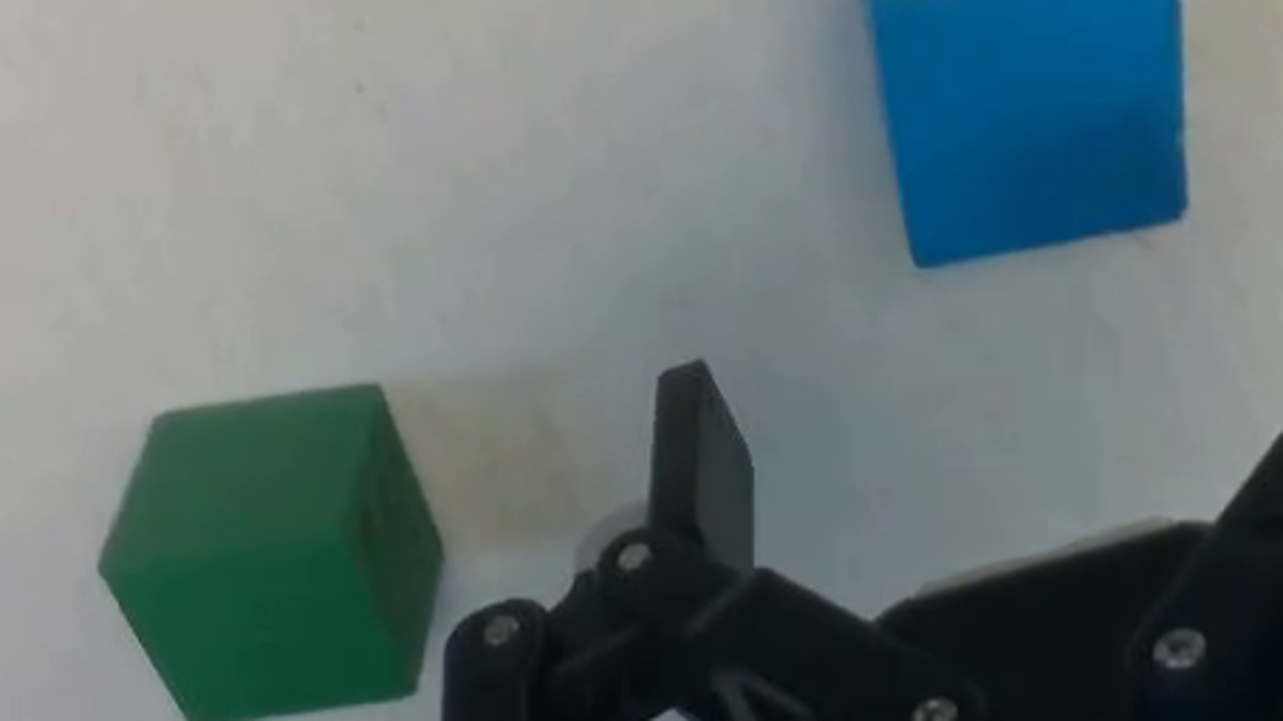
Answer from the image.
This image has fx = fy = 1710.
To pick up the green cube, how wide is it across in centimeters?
7.5

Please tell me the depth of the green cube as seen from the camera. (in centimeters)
34.0

